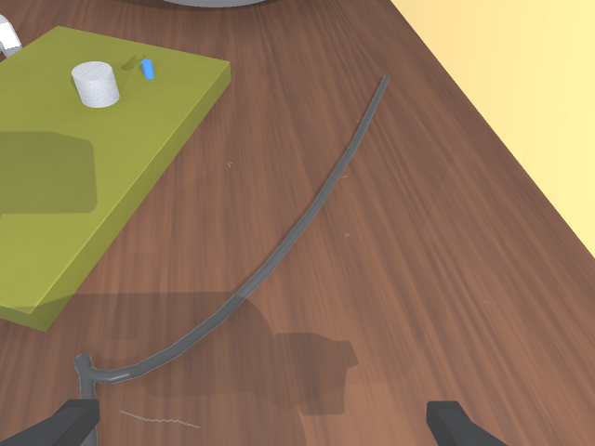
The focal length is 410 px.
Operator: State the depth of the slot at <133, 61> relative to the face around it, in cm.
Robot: 0.4 centimeters
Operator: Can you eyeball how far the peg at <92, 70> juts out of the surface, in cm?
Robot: 1.7 centimeters
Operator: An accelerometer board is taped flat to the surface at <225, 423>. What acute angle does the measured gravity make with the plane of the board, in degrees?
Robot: 90 degrees
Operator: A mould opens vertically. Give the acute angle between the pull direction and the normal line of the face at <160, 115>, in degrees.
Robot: 0 degrees
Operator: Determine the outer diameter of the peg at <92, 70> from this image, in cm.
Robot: 2.1 centimeters
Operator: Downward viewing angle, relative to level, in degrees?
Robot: 49 degrees
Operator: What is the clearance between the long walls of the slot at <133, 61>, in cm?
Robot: 0.8 centimeters
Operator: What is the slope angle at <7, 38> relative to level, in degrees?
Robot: 60 degrees
